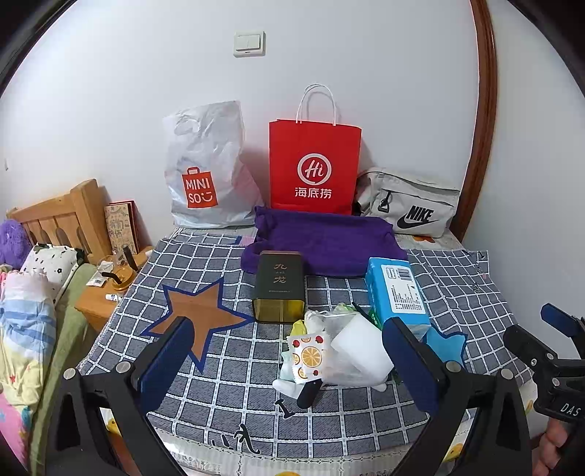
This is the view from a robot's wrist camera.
I'd like the distance from the camera to the spot at [357, 393].
[A] 262mm
[B] 450mm
[A] 262mm
Looking at this photo, what's the depth of the spot at [408, 97]?
[A] 1050mm
[B] 492mm
[B] 492mm
Give me the depth of the spot at [248, 186].
[A] 277mm
[B] 1061mm
[C] 2076mm
[D] 542mm
[D] 542mm
Tell me which of the spot at [424, 191] and the spot at [421, 372] is more distant from the lens.
[A] the spot at [421, 372]
[B] the spot at [424, 191]
[B] the spot at [424, 191]
Camera distance of the spot at [415, 254]?
[A] 1019mm
[B] 525mm
[B] 525mm
What's the range from the camera to the spot at [343, 436]?
[A] 22mm
[B] 100mm
[C] 47mm
[D] 211mm
[D] 211mm
If you stretched a string from the spot at [421, 372] straight to the spot at [343, 436], how long would it be?
[A] 331mm
[B] 235mm
[B] 235mm
